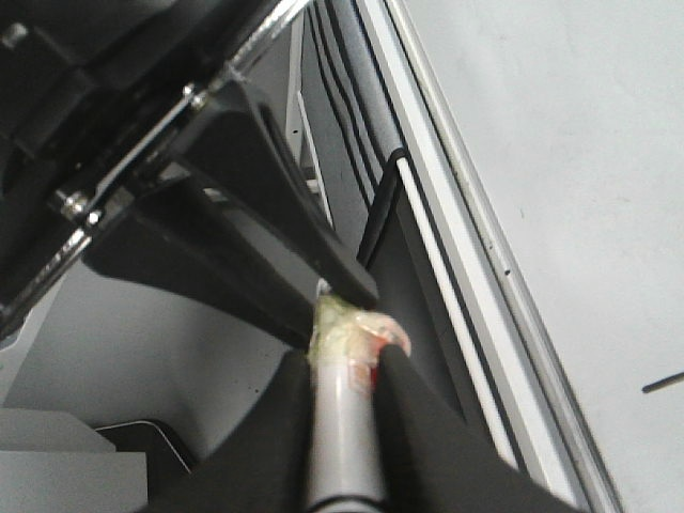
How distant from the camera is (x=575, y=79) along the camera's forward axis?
25.4 cm

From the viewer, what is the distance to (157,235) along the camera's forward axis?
134mm

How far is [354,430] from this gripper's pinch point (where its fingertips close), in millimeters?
24

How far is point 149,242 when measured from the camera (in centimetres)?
13.5

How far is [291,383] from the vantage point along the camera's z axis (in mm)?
94

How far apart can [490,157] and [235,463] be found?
0.299 metres

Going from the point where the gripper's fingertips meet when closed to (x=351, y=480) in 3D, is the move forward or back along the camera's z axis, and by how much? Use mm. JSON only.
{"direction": "back", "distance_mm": 34}

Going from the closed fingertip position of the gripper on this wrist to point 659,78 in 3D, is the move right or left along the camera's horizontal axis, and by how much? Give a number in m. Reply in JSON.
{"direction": "right", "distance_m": 0.122}

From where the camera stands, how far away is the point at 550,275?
0.288 metres

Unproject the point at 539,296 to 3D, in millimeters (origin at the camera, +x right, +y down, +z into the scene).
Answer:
(110, 29, 301)

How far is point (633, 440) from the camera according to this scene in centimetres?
24.3

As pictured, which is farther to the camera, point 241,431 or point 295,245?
point 295,245

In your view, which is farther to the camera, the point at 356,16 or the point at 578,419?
the point at 356,16

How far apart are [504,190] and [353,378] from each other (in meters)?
0.243

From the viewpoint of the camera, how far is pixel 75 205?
133 millimetres

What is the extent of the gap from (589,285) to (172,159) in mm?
212

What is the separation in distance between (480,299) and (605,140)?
15.3 centimetres

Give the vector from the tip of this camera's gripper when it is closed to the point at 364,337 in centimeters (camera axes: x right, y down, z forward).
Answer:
(0.4, -0.9, 1.1)

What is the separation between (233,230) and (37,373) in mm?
1101

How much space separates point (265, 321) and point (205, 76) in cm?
6.8

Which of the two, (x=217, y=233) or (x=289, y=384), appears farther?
(x=217, y=233)

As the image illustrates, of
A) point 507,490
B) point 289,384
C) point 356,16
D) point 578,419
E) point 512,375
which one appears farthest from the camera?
point 356,16

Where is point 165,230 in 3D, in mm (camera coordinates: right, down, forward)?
(-46, -4, 134)

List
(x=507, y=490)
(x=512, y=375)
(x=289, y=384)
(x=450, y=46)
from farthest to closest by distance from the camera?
(x=450, y=46) → (x=512, y=375) → (x=289, y=384) → (x=507, y=490)

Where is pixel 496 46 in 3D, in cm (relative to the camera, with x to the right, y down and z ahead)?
(9.1, -12.0, 31.8)

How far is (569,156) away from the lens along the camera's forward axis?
10.35 inches

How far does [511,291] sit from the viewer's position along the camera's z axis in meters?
0.322
